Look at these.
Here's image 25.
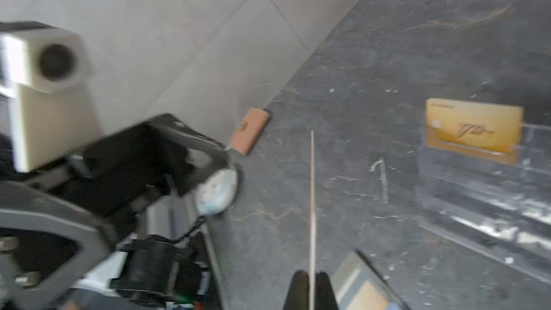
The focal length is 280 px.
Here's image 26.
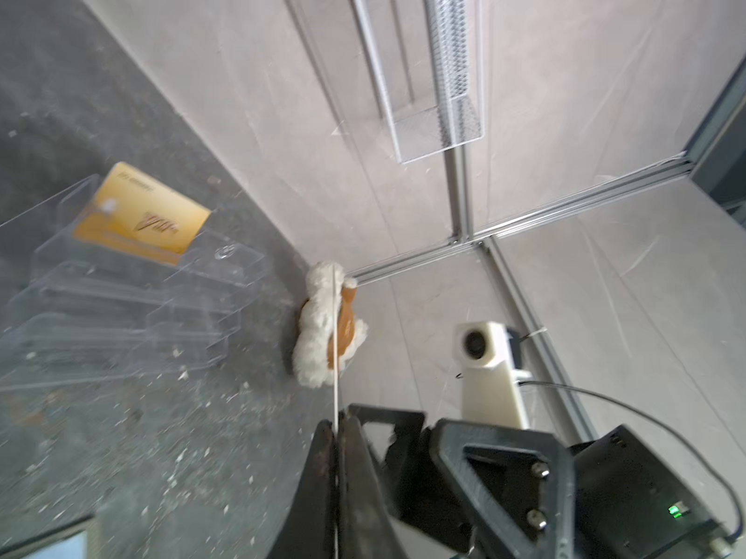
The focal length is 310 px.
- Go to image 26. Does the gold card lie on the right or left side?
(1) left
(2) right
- 1
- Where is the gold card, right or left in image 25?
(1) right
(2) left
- 1
